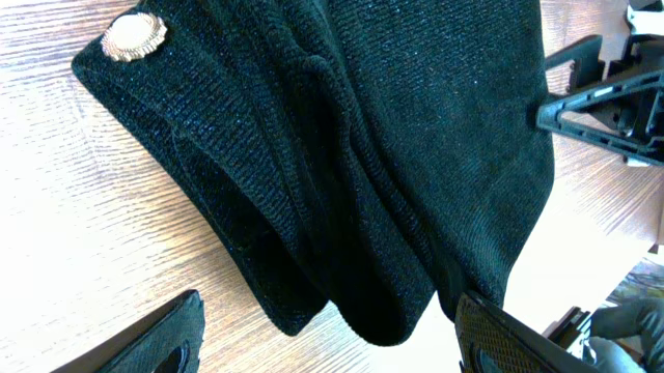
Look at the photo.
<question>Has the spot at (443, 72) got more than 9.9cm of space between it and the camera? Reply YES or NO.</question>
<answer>YES</answer>
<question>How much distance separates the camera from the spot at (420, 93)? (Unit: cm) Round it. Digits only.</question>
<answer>20</answer>
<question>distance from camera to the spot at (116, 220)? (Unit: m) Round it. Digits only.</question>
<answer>0.16</answer>
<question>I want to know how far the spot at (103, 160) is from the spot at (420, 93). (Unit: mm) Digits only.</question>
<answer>172</answer>
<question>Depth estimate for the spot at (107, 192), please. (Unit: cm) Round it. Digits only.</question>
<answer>16</answer>
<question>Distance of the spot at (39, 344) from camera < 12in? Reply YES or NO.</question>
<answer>YES</answer>
